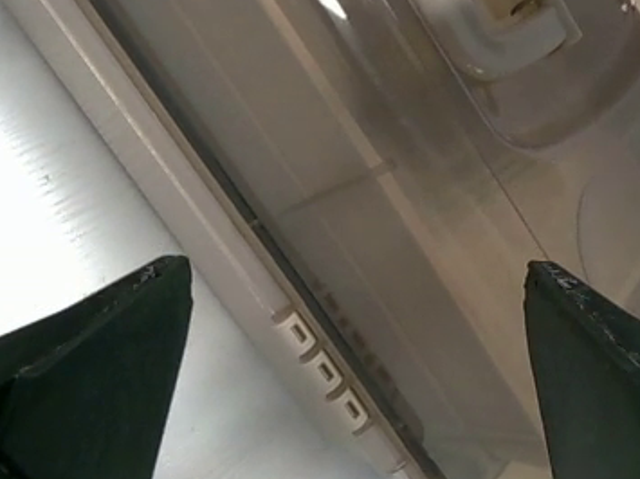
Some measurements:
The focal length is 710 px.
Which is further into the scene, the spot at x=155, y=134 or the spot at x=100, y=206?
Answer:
The spot at x=100, y=206.
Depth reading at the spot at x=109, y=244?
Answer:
368 mm.
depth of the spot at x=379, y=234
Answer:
235 mm.
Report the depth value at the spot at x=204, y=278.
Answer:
370 mm.
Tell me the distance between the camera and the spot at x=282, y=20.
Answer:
210 mm.
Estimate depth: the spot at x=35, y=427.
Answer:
91 mm.
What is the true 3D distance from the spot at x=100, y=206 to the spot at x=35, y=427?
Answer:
292 mm.
